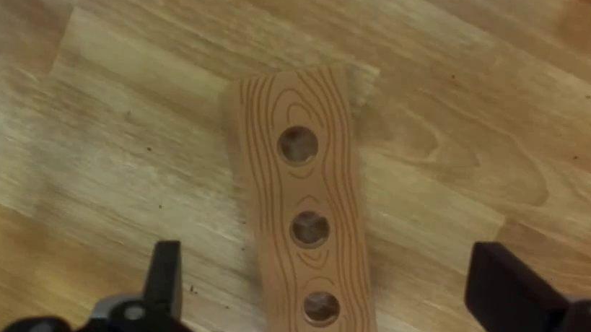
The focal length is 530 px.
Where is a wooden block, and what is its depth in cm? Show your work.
Position in the image: (290, 107)
Edges: (255, 233), (362, 217)
Span in pixels = sqrt((362 - 255)^2 + (233 - 217)^2) = 108 px
Physical span ≈ 3.8 cm
Depth = focal length * physical span / span in pixels = 530 * 3.8 / 108 = 18.6 cm
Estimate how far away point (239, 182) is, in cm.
19.2
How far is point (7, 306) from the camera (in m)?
0.21
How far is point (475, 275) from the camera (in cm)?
15.6
